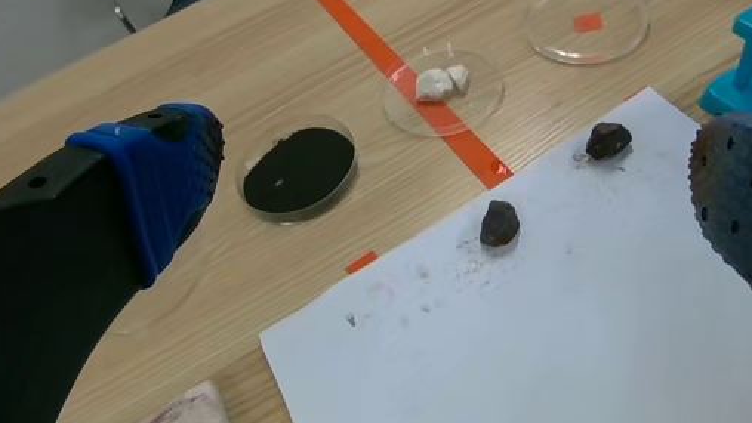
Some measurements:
[request] Where should a robot be, right or left of the darker mineral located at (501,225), to pull it away from the side edge of the picture it's nearest?
[reply] left
[request] If this photo were placed immediately to the left of another photo, would the darker mineral be closer to the join than to this photo's outer edge?
[reply] yes
